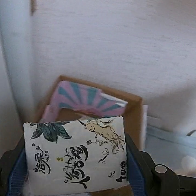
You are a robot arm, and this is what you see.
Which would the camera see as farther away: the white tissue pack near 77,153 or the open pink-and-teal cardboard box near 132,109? The open pink-and-teal cardboard box
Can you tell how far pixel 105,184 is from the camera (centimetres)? Roughly 9.3 centimetres
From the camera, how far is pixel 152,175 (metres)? Roughly 0.078 metres
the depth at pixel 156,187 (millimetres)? Roughly 71 millimetres
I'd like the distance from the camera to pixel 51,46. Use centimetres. Roughly 30.0 centimetres
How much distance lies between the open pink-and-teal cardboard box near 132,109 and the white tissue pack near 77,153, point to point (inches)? Roughly 11.0 inches
